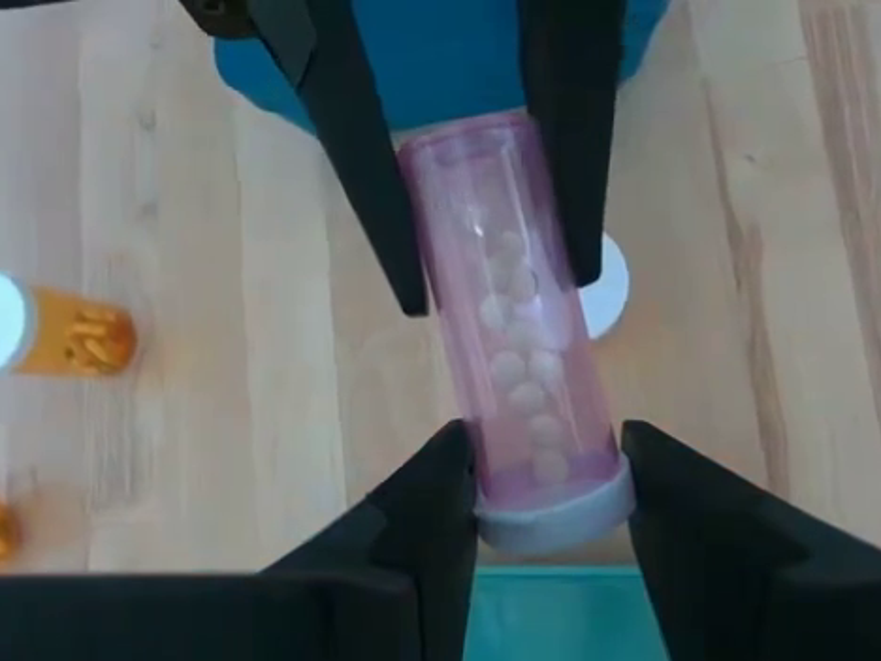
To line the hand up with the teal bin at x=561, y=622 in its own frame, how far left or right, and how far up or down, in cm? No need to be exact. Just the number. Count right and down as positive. [2, 14]
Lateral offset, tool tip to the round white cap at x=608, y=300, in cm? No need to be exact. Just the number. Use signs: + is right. 3
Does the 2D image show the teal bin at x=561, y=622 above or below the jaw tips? below
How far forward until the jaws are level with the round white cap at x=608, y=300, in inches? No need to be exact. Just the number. 4
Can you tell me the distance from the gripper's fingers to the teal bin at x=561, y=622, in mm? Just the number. 181
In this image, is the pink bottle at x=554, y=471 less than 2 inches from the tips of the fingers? yep
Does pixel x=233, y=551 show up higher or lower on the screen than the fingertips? lower
